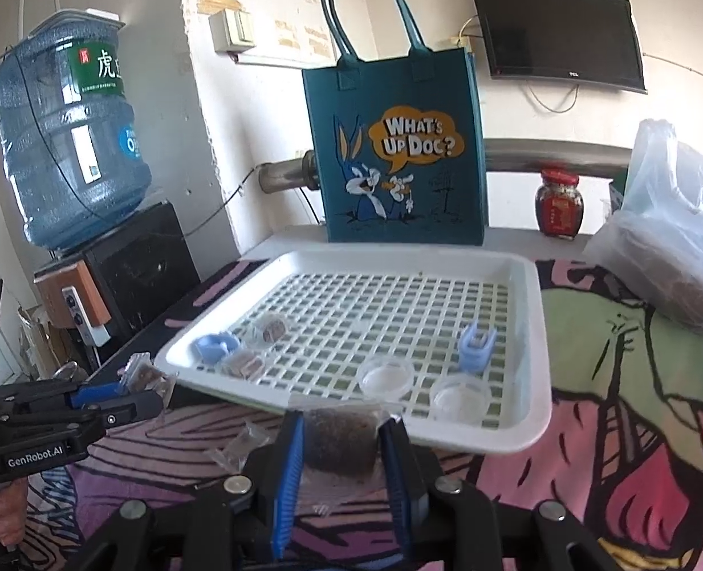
depth reading for point (x=235, y=410): 0.255 meters
point (x=385, y=31)–point (x=71, y=368) distance: 1.718 meters
straight-line distance point (x=92, y=212) to point (x=235, y=410): 0.396 meters
point (x=217, y=411) vs point (x=385, y=31) farther: Point (x=385, y=31)
point (x=71, y=368) observed depth: 0.581 meters
